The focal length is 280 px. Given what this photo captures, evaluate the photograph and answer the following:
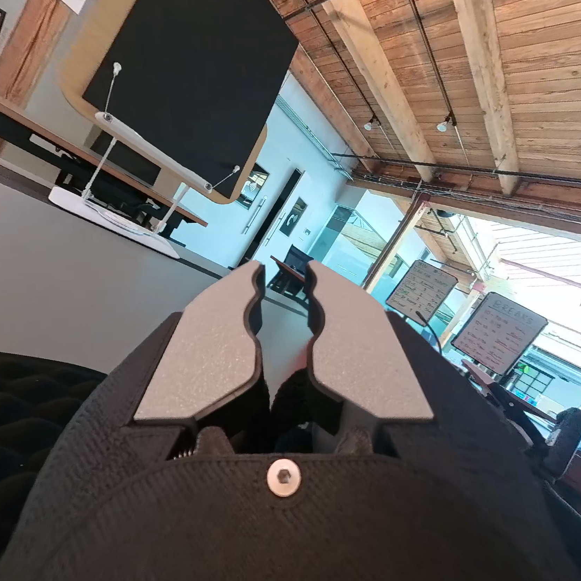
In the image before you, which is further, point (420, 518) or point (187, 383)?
point (187, 383)

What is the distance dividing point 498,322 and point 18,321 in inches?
65.01

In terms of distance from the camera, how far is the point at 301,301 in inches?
140.72

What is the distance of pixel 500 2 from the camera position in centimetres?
224.0

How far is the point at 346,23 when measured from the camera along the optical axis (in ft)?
9.500

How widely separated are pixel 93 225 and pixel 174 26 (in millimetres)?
387

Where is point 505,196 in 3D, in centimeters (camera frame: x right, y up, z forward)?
(306.8, 135.1, 407.0)

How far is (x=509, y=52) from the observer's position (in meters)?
2.550

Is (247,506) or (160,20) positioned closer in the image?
(247,506)

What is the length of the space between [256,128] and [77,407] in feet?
2.161

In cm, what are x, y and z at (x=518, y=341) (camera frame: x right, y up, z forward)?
(103.4, -23.2, 130.7)

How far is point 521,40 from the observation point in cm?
240.3

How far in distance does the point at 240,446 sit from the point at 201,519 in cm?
11.3

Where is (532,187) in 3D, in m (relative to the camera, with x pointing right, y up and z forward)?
(3.297, 1.403, 3.871)

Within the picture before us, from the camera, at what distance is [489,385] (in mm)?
456

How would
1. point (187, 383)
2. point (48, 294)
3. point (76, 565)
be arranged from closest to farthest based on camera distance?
1. point (76, 565)
2. point (187, 383)
3. point (48, 294)

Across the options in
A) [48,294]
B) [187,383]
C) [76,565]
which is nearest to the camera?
[76,565]

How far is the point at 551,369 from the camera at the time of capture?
495.5 cm

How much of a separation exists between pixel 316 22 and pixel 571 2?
253.8 centimetres

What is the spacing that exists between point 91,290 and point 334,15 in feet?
12.708

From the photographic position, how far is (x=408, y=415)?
0.211 feet

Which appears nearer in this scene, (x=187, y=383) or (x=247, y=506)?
(x=247, y=506)

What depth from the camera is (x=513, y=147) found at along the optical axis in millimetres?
3470
